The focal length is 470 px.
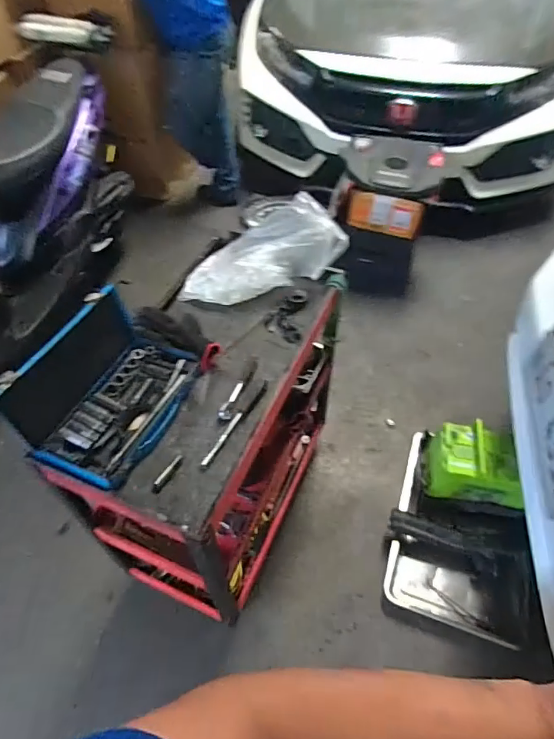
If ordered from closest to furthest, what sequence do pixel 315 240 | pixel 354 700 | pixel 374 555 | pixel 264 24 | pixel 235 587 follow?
pixel 354 700 → pixel 315 240 → pixel 235 587 → pixel 374 555 → pixel 264 24

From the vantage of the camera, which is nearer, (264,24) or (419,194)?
(419,194)

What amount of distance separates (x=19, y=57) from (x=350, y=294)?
69.77 inches

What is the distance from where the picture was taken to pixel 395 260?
2094 millimetres

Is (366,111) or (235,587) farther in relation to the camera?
(366,111)

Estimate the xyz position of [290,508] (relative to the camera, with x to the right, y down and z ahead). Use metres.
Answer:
(0.043, 0.435, 1.470)

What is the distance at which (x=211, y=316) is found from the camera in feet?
3.44

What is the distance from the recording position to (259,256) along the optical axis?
106.6cm

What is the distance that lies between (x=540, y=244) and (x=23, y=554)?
95.01 inches

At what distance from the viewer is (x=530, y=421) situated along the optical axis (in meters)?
1.05

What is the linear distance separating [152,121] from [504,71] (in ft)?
5.48

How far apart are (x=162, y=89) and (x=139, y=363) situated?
6.250 feet

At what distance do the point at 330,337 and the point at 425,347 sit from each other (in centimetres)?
73.0

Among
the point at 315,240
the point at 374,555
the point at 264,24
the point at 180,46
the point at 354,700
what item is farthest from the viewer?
the point at 264,24

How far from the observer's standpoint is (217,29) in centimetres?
207.4

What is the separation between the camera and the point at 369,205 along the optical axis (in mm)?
1974

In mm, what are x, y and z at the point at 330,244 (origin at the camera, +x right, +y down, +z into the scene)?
(119, -279, 1060)

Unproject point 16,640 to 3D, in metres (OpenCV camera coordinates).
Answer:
(-0.754, 0.785, 1.349)

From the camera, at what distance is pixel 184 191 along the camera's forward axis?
257.8 centimetres

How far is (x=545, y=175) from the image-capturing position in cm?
237.2

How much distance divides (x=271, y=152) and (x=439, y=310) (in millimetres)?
1274

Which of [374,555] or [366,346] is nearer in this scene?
[374,555]

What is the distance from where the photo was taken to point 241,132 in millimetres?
2532
